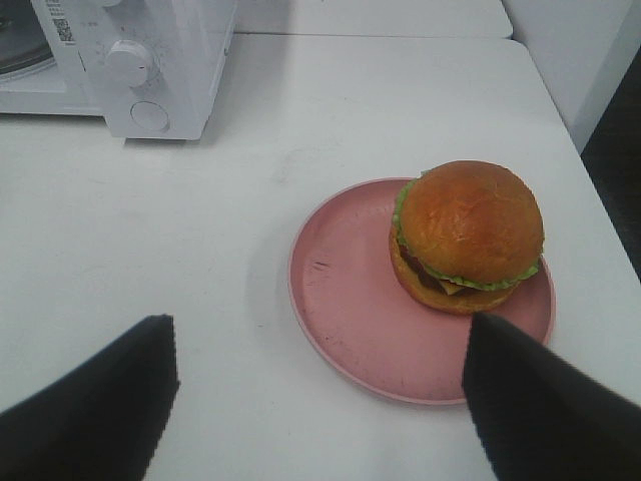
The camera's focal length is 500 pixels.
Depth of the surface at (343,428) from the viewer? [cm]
The distance from the camera to the surface at (343,428) is 34.6 cm.

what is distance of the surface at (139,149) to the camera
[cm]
The range from the camera to the surface at (139,149) is 53.4 cm.

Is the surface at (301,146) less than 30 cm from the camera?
no

